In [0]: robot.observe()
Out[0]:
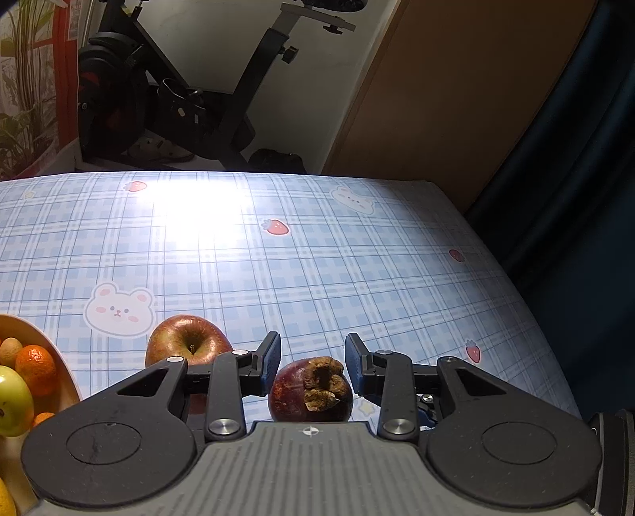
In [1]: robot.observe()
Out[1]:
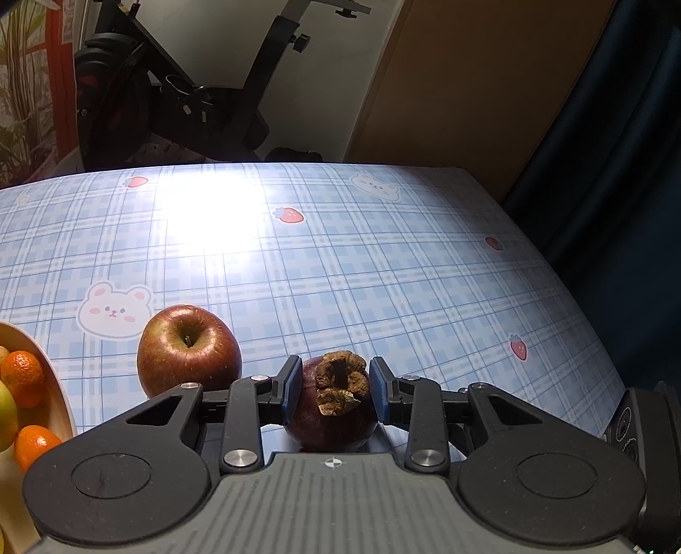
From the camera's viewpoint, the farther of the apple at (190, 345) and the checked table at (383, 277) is the checked table.
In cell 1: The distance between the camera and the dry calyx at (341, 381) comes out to 149 mm.
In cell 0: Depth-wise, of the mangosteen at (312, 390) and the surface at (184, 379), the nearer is the surface at (184, 379).
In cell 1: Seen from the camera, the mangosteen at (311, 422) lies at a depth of 145 mm.
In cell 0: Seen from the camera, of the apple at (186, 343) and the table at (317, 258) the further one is the table.
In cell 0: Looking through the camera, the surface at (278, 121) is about 1090 mm away.
